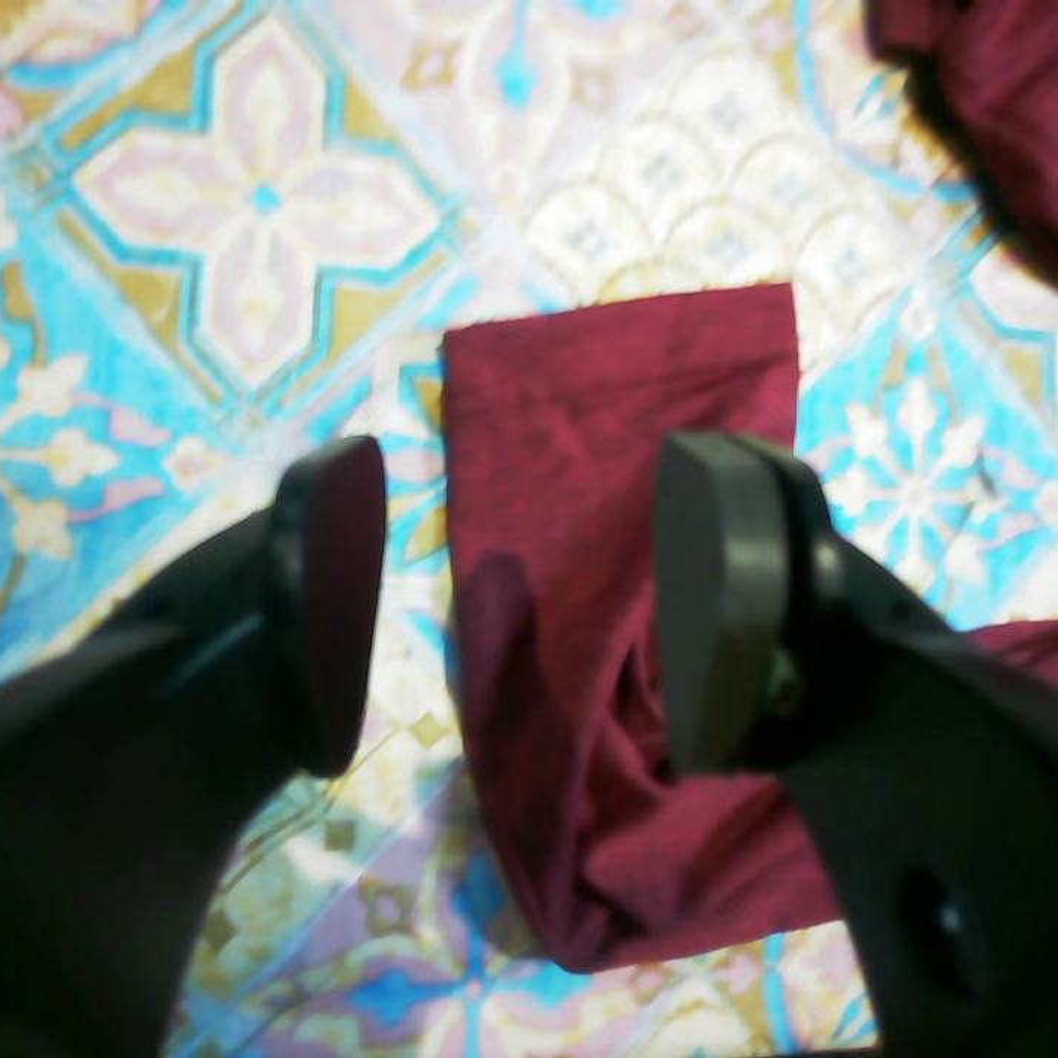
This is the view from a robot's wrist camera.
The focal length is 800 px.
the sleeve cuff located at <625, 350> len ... 98 mm
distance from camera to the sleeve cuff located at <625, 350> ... 215 mm
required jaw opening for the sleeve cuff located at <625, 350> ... 23 mm
